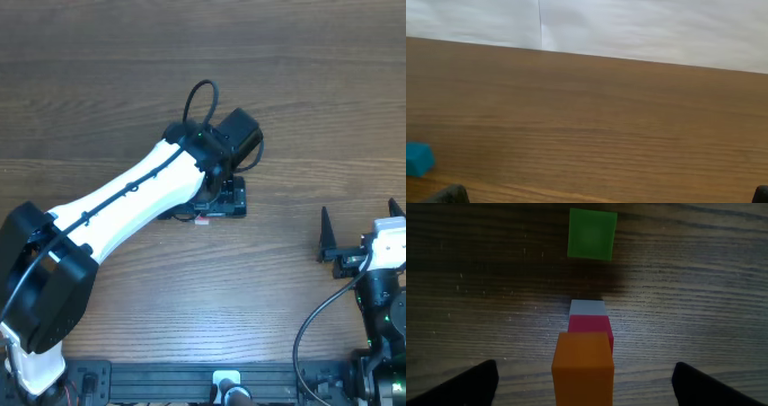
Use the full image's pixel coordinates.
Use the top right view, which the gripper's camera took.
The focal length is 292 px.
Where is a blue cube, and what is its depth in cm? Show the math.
Position in the image: (413, 159)
Edge pixels: (413, 142), (413, 175)
Span in pixels = 175 - 142 = 33 px
Actual span ≈ 3.8 cm
Depth = focal length * actual span / span in pixels = 292 * 3.8 / 33 = 33.6 cm
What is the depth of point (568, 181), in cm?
32.9
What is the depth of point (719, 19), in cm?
56.3
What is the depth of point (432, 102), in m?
0.450
